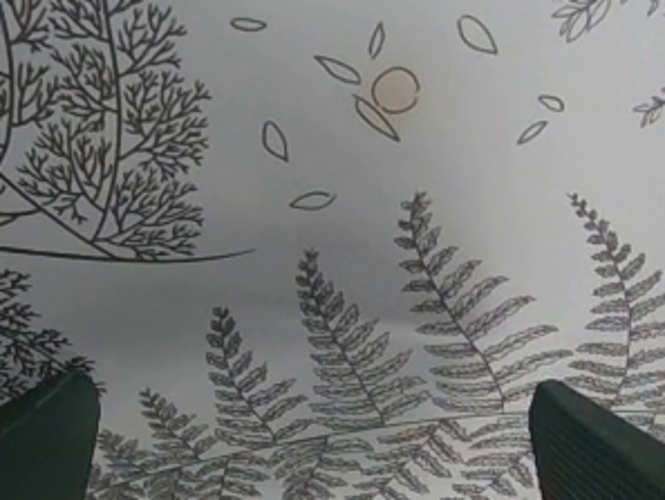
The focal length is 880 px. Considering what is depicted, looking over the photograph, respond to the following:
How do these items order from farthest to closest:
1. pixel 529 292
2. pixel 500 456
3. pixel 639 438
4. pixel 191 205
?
pixel 500 456 → pixel 529 292 → pixel 191 205 → pixel 639 438

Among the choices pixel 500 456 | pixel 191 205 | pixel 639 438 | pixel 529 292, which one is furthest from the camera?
pixel 500 456

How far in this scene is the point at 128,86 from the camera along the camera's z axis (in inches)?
4.81

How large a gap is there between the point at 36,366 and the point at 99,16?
0.060m

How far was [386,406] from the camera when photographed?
16.7 centimetres

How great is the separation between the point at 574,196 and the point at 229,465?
8.0 cm

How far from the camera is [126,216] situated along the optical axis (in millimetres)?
133

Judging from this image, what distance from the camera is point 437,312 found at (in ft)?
0.516

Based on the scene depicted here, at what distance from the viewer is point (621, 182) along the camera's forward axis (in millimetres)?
151

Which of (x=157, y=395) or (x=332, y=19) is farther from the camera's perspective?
(x=157, y=395)

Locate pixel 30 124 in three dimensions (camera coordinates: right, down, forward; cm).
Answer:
(-4.2, -1.7, 12.2)

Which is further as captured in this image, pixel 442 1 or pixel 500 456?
pixel 500 456

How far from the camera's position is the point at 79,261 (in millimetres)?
135

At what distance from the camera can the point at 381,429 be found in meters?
0.170

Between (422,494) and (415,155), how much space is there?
8.0 centimetres

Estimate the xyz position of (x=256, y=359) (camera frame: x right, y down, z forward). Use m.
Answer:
(-0.013, 0.019, 0.154)

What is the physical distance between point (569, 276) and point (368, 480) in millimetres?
58

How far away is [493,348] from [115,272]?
7.2 centimetres

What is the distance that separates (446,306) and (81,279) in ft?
0.207

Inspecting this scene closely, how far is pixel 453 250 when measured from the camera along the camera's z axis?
15.0 centimetres

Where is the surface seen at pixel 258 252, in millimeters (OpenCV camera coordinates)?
(-12, 0, 142)

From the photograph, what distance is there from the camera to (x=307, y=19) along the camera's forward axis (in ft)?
0.403

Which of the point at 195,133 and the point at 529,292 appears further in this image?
the point at 529,292
